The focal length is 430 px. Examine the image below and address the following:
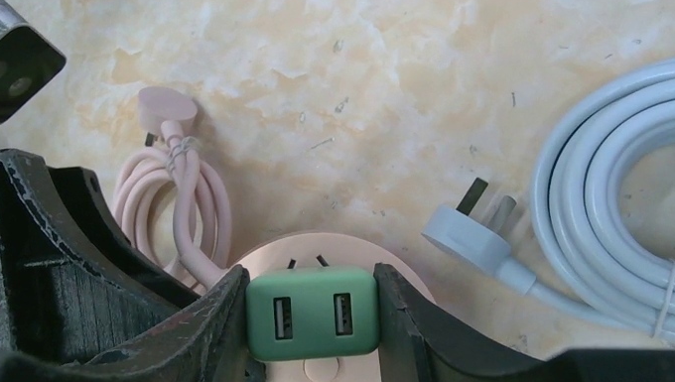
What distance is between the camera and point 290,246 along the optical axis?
0.571 feet

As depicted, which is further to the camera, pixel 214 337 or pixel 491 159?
pixel 491 159

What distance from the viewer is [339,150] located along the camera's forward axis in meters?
0.244

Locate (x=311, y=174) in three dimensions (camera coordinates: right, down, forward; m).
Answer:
(-0.015, -0.009, 0.248)

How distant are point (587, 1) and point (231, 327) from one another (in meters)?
0.218

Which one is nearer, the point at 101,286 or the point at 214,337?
the point at 214,337

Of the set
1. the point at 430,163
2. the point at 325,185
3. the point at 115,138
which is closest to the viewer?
the point at 430,163

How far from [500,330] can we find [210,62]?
244mm

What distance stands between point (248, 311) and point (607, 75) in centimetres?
18.9

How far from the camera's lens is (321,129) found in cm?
25.1

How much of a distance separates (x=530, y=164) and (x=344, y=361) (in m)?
0.124

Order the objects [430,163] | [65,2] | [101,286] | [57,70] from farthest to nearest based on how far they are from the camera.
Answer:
1. [65,2]
2. [430,163]
3. [57,70]
4. [101,286]

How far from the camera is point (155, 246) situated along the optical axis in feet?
0.927

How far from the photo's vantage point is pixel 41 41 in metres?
0.164

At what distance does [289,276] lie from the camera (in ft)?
0.415

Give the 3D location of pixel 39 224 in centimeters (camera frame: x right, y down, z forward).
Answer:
(-9.7, 1.1, 13.6)

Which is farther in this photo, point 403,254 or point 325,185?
point 325,185

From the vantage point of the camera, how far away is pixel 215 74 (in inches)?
11.50

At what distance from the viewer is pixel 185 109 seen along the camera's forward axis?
0.287m

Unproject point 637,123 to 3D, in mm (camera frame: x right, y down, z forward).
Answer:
(106, -24, 154)

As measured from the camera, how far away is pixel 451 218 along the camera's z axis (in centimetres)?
18.0

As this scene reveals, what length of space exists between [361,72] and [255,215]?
0.104 m

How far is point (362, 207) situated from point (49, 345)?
0.493 feet
